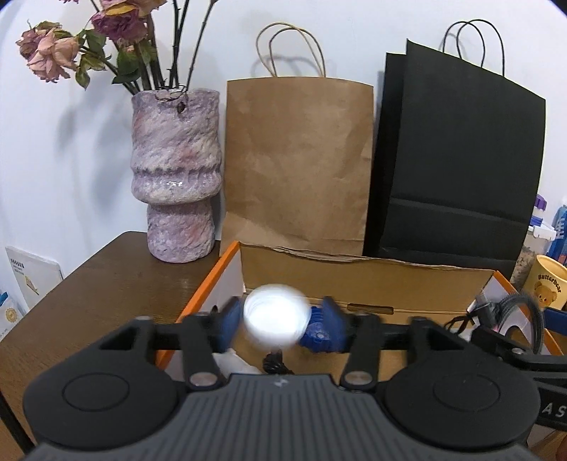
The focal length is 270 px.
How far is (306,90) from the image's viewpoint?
0.31 m

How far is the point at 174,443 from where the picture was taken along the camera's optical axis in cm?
3.6

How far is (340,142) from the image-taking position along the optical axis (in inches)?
12.73

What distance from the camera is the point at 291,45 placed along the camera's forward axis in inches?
12.90

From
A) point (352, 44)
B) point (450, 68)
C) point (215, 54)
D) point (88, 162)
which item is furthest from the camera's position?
point (88, 162)

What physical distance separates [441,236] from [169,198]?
356mm

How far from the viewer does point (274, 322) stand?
0.14m

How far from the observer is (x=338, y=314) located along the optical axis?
11.1 centimetres

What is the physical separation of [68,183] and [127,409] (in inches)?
25.72

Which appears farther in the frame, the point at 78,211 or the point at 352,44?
the point at 78,211

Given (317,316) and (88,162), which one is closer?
(317,316)

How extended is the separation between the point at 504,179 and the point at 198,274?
448 millimetres

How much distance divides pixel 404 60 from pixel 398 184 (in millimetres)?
155

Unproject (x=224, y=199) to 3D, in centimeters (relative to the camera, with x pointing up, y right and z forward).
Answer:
(6.0, -9.3, 41.4)

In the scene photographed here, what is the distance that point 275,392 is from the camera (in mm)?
55

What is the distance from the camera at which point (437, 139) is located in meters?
0.26

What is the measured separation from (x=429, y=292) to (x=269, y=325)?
238 mm

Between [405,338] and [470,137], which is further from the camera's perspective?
[470,137]

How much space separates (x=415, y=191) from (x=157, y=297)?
33.9 cm

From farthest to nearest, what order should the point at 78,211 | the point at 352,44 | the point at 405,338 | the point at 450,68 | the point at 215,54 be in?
the point at 78,211 > the point at 215,54 > the point at 352,44 > the point at 450,68 > the point at 405,338

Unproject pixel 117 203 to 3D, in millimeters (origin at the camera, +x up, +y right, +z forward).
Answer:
(68, -342, 468)

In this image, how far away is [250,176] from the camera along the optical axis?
0.36 m

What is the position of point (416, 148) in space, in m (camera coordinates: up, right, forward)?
(0.103, 0.158, 0.270)
